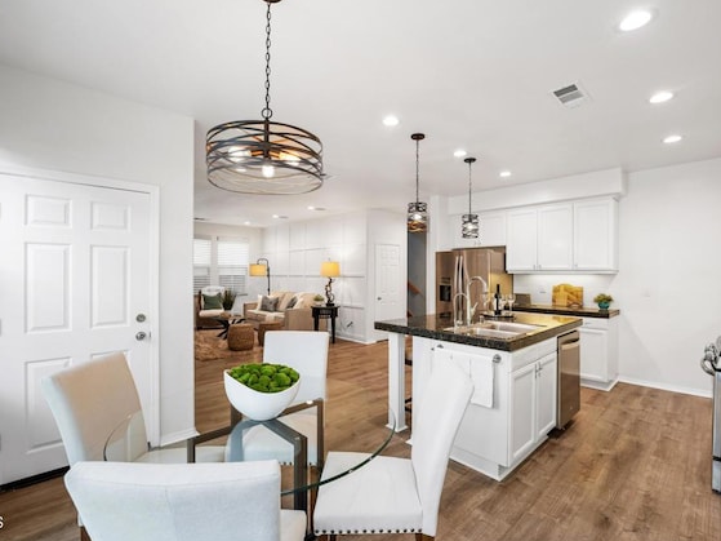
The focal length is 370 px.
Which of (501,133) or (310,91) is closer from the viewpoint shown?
(310,91)

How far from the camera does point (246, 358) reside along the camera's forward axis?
5.78 m

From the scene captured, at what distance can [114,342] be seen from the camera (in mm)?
2646

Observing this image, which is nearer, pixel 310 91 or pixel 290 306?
pixel 310 91

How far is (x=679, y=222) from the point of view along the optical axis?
4.29 metres

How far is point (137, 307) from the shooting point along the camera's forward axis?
274 cm

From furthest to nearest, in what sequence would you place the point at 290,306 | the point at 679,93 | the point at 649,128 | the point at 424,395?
1. the point at 290,306
2. the point at 649,128
3. the point at 679,93
4. the point at 424,395

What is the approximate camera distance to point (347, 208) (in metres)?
7.13

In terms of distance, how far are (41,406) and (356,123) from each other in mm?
3022

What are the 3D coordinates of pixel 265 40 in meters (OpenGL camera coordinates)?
(-0.52, 1.25, -2.03)

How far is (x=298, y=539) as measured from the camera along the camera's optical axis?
51.0 inches

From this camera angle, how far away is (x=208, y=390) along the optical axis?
4158 millimetres

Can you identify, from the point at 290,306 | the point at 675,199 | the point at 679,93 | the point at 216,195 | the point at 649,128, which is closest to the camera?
the point at 679,93

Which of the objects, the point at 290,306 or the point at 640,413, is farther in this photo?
the point at 290,306

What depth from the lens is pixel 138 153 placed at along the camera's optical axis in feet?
9.00

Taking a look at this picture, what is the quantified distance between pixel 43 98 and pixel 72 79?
221 millimetres

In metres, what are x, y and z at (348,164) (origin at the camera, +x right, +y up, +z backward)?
(-0.13, 1.23, -4.33)

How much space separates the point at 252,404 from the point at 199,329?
25.5 ft

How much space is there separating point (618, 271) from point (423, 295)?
479cm

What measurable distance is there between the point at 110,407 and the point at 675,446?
3952 millimetres

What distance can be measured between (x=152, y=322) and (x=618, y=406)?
4.46 metres

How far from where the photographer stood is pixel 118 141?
2663 mm

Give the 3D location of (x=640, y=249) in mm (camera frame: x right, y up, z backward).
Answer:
(3436, 252, -4545)
